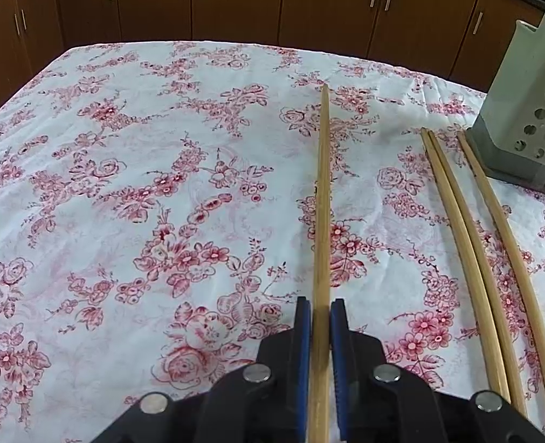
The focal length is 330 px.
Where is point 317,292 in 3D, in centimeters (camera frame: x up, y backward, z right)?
(-2.8, -12.9, 1.8)

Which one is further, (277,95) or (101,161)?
(277,95)

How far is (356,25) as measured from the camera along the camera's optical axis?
3.592 ft

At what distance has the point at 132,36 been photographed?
124.3 cm

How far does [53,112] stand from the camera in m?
0.216

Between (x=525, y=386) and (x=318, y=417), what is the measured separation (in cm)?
9.6

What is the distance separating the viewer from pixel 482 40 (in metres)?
0.993

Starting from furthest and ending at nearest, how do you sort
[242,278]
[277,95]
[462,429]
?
1. [277,95]
2. [242,278]
3. [462,429]

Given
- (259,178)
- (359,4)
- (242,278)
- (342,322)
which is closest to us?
(342,322)

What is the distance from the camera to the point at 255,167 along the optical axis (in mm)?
179

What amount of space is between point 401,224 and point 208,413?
13.0 centimetres

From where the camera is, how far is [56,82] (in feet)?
0.822

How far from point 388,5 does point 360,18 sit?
0.409 ft

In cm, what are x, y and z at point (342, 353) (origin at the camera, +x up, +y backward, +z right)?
(-3.7, -8.7, 1.9)

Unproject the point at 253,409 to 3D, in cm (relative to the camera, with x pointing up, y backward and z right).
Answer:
(-4.4, -6.9, -0.6)

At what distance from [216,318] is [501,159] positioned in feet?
0.659

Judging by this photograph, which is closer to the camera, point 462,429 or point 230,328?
point 462,429

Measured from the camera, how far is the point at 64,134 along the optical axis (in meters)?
0.197

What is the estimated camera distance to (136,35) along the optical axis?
4.056 ft

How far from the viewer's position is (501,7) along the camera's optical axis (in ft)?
2.824

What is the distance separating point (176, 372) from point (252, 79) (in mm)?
215

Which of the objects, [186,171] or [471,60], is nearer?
[186,171]

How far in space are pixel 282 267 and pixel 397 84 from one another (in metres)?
0.212
